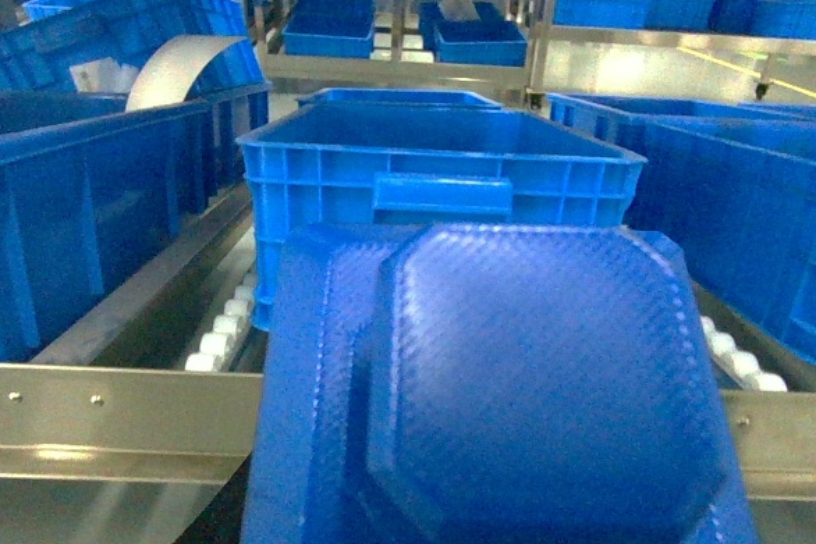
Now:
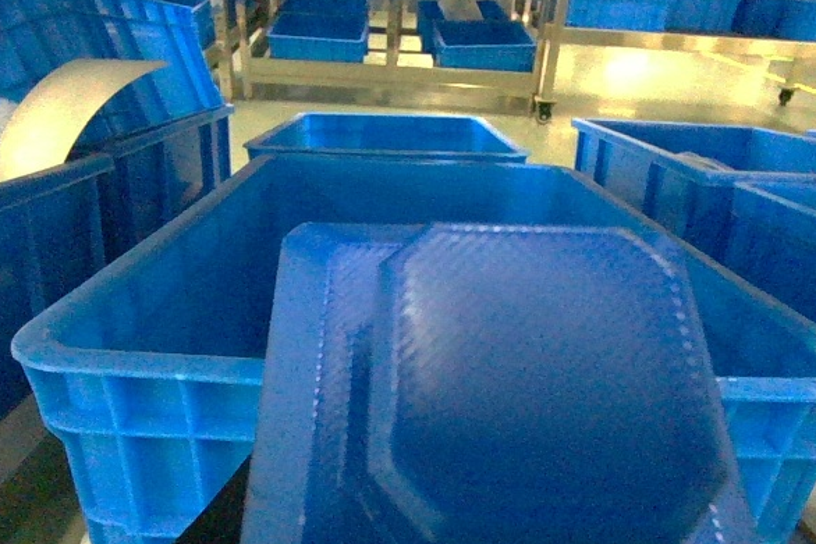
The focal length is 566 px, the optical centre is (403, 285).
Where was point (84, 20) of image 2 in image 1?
[182, 9]
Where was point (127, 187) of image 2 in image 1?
[212, 127]
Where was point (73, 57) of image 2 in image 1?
[176, 34]
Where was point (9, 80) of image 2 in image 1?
[130, 50]
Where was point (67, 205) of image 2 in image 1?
[185, 129]
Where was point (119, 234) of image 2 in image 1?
[207, 160]
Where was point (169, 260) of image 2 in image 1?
[281, 135]
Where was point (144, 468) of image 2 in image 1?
[295, 203]
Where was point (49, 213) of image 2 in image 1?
[177, 132]
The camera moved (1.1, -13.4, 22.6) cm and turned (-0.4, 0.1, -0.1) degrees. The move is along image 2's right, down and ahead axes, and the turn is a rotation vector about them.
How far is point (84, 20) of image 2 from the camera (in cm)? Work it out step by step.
Same point in image 1: (182, 9)
Lens distortion: small
Corrected for the turn = (182, 9) rotated by (0.4, -0.1, 0.1) degrees = (181, 4)
Disparity in x = 181 - 84 = 97 px
Pixels from centre = 181 - 403 = -222 px
Depth = (focal length · move right - pixels from centre · move ahead) / disparity = (566 · 1.1 - (-222) · 22.6) / 97 = (622.6 - (-5017.2)) / 97 = 5639.8 / 97 = 58.1 cm
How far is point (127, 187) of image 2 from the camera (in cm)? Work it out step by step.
Same point in image 1: (212, 127)
Lens distortion: small
Corrected for the turn = (212, 127) rotated by (0.4, -0.1, 0.1) degrees = (211, 122)
Disparity in x = 211 - 127 = 84 px
Pixels from centre = 211 - 403 = -192 px
Depth = (focal length · move right - pixels from centre · move ahead) / disparity = (566 · 1.1 - (-192) · 22.6) / 84 = (622.6 - (-4339.2)) / 84 = 4961.8 / 84 = 59.1 cm
